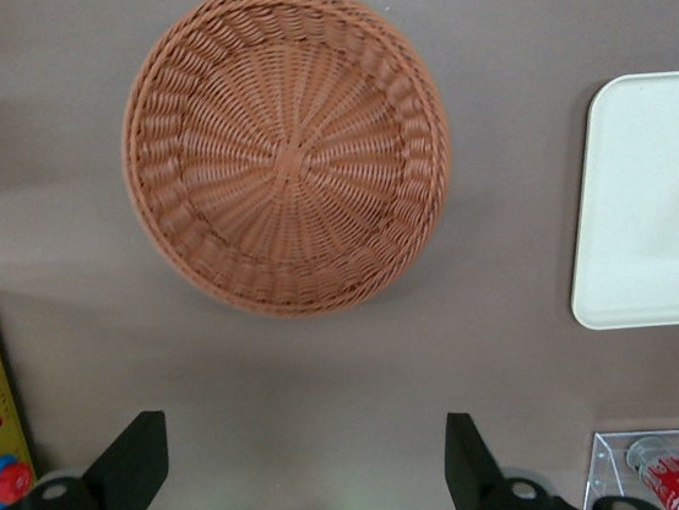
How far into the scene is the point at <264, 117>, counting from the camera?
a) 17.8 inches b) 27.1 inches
a) 17.8 inches
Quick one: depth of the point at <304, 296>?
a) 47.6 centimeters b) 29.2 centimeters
a) 47.6 centimeters
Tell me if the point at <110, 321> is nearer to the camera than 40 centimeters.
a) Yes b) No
b) No
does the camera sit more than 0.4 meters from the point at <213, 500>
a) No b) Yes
b) Yes
